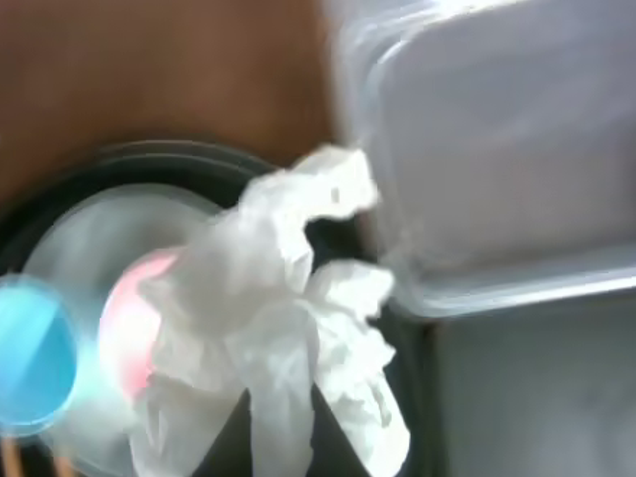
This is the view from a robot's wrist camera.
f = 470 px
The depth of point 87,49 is 34 cm.
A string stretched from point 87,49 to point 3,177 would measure 12 cm.
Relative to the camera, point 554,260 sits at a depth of 29 cm.
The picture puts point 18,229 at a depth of 33 cm.
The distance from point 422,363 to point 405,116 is 16 cm.
